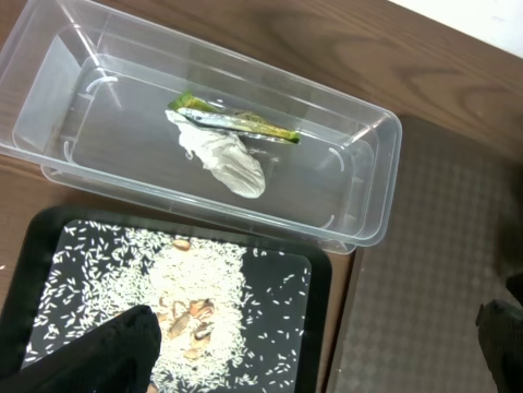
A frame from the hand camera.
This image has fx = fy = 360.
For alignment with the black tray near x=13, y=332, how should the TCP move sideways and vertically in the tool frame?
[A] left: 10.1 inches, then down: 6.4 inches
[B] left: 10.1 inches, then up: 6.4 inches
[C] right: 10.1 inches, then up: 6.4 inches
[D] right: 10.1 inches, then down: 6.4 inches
[A]
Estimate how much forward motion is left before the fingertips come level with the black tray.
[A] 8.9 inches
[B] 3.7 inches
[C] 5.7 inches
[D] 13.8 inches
[C]
